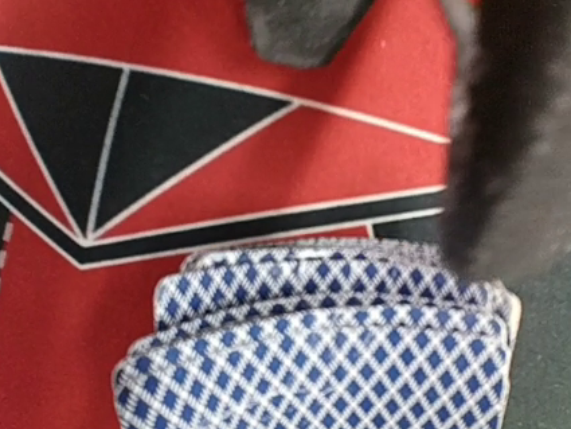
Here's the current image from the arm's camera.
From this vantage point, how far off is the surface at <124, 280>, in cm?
10.1
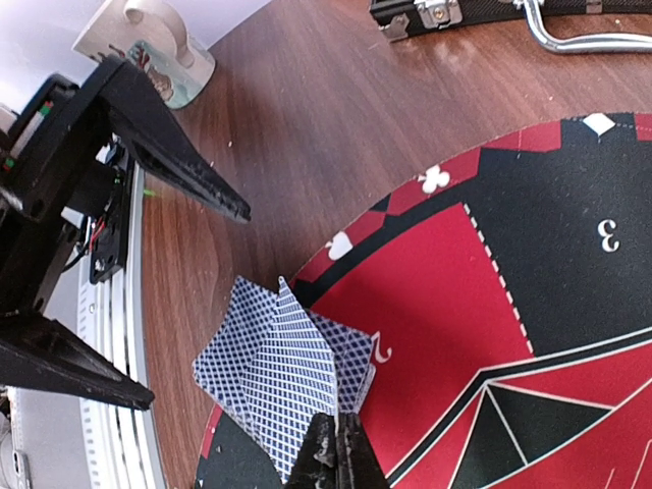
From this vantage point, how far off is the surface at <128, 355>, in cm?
25.1
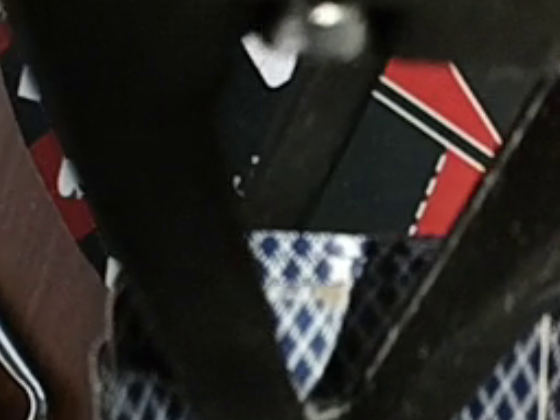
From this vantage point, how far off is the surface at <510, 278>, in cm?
6.2
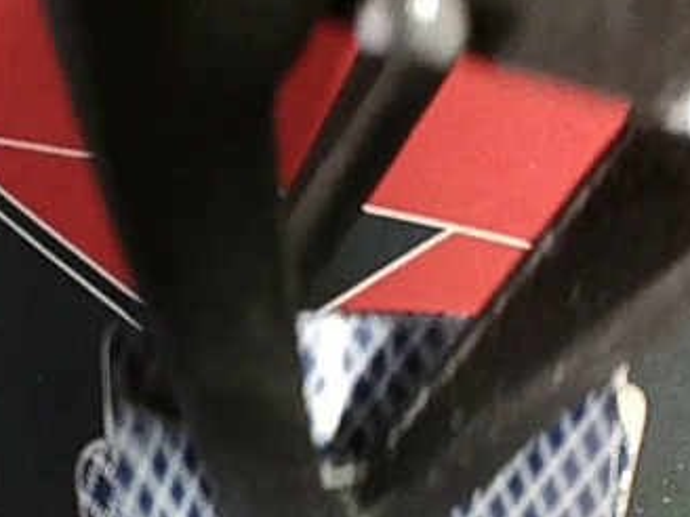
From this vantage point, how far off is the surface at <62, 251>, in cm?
16.7
